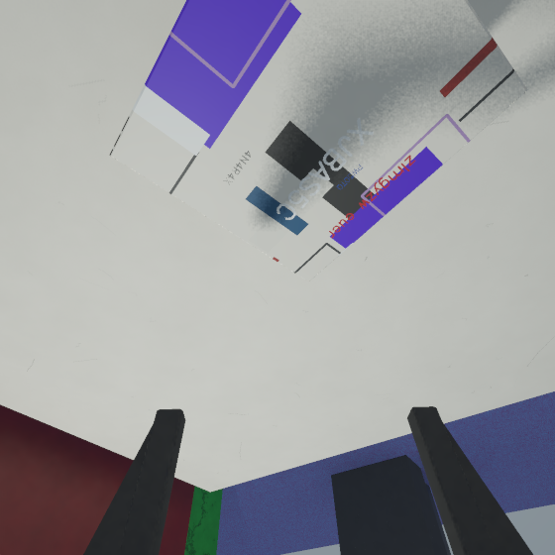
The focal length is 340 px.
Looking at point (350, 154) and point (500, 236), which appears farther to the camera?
point (500, 236)

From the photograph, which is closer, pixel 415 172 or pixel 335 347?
pixel 415 172

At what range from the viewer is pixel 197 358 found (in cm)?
34.1

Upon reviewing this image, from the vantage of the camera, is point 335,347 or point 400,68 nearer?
point 400,68

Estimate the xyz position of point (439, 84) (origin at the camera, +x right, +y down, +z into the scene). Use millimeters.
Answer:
(56, -67, 118)

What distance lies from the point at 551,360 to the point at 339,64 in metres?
0.385

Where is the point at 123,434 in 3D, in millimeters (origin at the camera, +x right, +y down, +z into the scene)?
(-200, 204, 443)

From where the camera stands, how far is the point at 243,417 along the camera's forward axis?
0.419m

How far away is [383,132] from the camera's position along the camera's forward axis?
0.128 meters

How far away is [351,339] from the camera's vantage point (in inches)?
12.79

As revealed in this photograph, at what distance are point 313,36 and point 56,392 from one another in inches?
16.69

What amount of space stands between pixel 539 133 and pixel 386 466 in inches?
109.60

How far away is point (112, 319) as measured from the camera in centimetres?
30.3

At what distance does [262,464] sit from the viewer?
50.9cm

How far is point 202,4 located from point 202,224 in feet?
0.486

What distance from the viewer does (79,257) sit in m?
0.258

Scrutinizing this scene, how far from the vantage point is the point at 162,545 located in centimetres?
52.6
